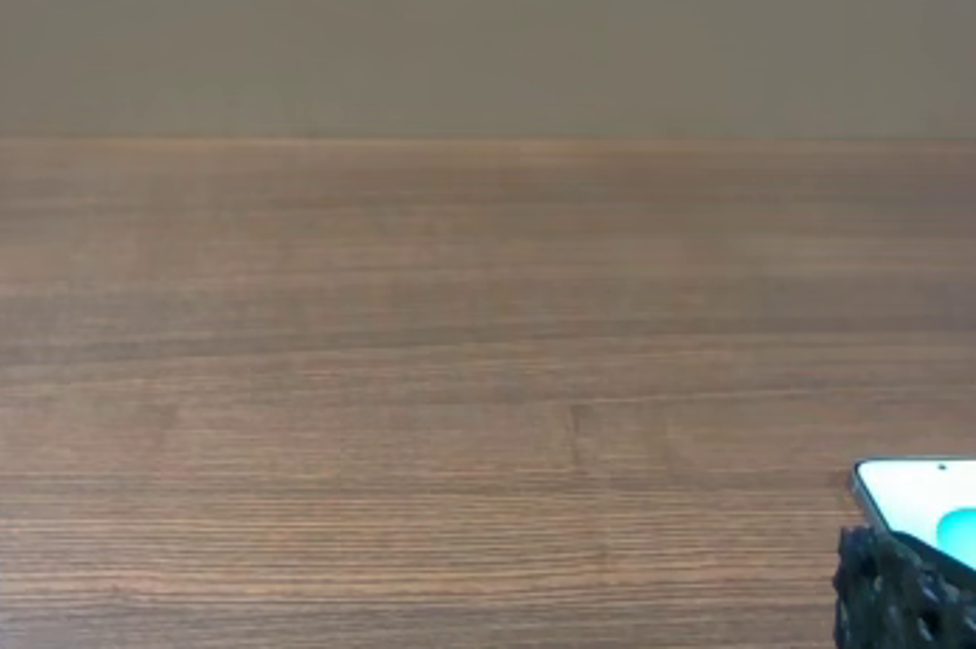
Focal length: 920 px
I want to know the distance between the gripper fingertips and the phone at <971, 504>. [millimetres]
approximately 311mm
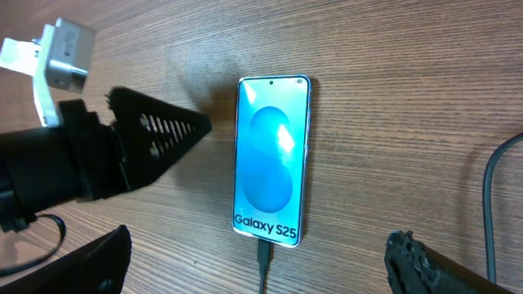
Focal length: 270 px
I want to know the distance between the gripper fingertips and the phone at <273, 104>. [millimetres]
approximately 152mm
